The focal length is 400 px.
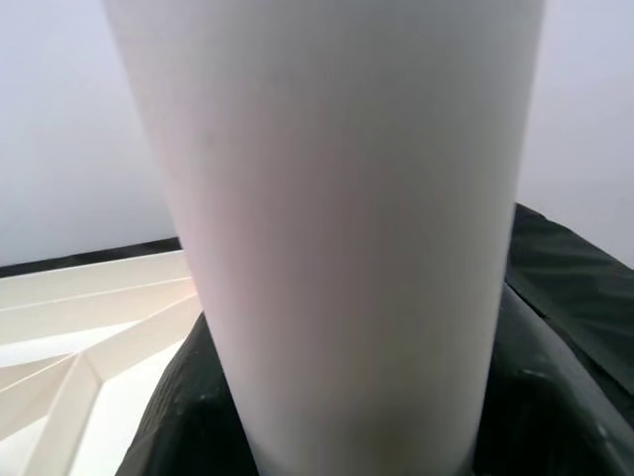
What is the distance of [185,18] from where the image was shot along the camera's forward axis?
0.139 feet

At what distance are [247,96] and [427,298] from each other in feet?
0.113

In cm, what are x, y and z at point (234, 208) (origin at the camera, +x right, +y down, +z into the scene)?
(-1.0, -0.3, 5.0)

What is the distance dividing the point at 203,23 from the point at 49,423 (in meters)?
0.306

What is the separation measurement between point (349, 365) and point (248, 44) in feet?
0.143

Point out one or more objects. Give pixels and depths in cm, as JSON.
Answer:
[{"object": "leg", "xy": [337, 198], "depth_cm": 4.7}]

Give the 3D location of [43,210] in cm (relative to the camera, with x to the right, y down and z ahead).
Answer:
(-27.6, -2.3, 40.1)

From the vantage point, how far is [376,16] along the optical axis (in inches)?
1.58

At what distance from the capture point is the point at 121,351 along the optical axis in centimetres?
31.6

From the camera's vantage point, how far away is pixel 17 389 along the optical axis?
0.285m

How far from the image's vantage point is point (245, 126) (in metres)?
0.045

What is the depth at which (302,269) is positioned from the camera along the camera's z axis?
0.051 m

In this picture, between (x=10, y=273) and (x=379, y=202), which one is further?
(x=10, y=273)

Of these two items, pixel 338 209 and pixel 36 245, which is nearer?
pixel 338 209

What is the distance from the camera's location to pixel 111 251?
419 mm

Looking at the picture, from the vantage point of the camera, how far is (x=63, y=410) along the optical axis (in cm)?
26.8

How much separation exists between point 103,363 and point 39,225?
18.8 cm
